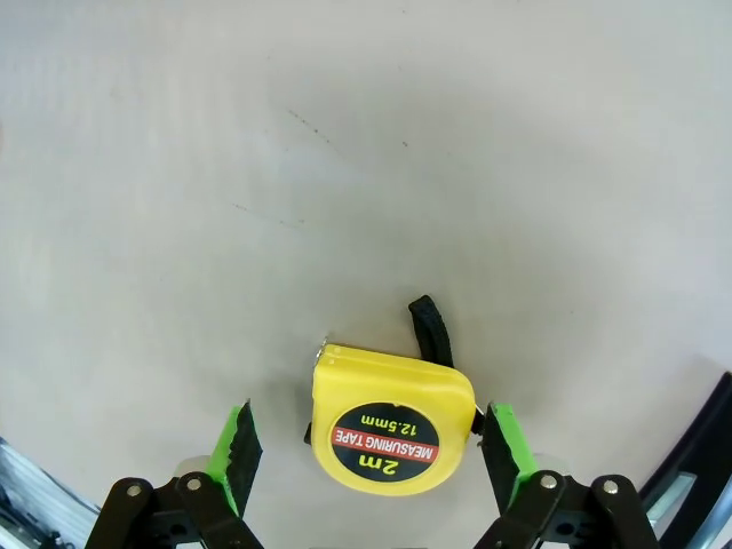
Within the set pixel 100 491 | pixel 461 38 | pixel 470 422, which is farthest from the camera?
pixel 100 491

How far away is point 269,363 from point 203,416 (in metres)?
0.048

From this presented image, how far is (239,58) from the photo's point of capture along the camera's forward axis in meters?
0.123

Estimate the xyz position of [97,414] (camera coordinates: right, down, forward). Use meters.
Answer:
(-0.143, 0.069, 0.183)

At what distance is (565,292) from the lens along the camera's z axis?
0.143 metres

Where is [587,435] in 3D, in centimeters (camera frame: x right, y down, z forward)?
(10.2, 6.9, 16.4)

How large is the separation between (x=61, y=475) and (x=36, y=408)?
0.059m

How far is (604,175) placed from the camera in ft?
0.418

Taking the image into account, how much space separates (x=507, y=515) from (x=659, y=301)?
4.60 inches

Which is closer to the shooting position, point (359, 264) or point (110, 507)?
point (110, 507)

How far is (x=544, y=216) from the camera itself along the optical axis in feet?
0.441

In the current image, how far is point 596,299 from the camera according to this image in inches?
5.63

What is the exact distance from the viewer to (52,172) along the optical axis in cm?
14.0

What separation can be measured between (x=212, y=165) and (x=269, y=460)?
0.132m

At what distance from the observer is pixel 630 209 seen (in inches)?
5.13

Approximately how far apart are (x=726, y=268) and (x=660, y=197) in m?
0.054

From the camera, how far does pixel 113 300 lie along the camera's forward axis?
158 millimetres

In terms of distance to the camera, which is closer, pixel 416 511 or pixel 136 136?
pixel 136 136

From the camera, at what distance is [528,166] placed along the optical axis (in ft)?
0.424

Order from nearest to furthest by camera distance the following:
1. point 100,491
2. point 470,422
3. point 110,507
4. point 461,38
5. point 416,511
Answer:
1. point 110,507
2. point 461,38
3. point 470,422
4. point 416,511
5. point 100,491

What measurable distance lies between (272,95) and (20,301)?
0.561 ft

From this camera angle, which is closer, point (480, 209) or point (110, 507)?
point (110, 507)

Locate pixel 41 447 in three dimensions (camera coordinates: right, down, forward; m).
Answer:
(-0.218, 0.109, 0.202)
